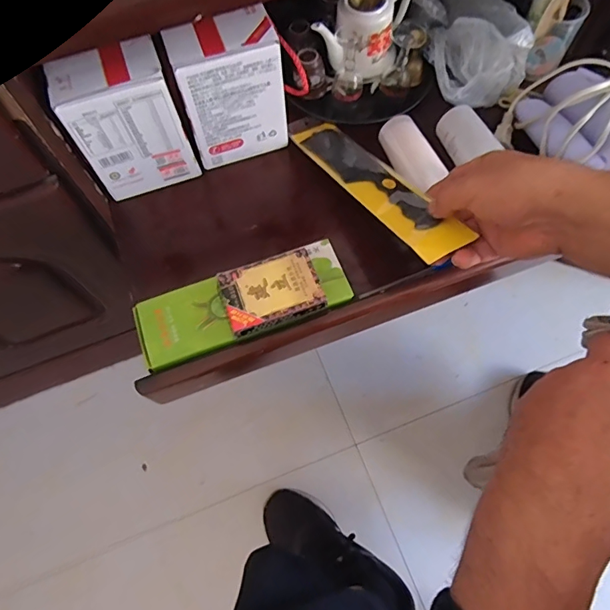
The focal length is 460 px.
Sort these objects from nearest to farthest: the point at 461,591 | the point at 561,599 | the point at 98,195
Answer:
the point at 561,599 < the point at 461,591 < the point at 98,195

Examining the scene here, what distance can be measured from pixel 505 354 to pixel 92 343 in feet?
2.51

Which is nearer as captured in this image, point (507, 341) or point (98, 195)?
point (98, 195)

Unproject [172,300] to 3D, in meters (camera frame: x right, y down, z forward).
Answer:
(-0.126, -0.005, 0.437)

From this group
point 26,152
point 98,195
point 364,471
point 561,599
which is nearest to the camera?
point 561,599

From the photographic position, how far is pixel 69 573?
80.6 cm

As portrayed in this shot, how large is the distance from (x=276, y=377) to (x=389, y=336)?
0.24 metres

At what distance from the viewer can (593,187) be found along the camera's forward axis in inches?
11.55

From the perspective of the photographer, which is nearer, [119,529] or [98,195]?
[98,195]

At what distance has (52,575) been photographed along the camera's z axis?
0.81 meters

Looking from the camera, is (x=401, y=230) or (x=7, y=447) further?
(x=7, y=447)

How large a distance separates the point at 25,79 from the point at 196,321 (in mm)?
248

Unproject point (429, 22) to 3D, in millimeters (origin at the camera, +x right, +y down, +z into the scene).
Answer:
(149, -339, 549)

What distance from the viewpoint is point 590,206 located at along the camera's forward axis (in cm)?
29.5

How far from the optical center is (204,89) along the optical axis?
1.423ft

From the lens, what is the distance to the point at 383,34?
1.693 feet

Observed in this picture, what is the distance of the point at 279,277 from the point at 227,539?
1.952 feet

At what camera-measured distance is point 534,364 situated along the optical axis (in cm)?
87.2

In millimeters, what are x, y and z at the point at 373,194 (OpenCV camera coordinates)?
(67, -108, 446)

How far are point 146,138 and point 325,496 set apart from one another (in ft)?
2.16

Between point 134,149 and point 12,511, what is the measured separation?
78.5 cm

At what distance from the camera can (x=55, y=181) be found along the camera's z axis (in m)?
0.49

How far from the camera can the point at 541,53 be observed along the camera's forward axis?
547 millimetres
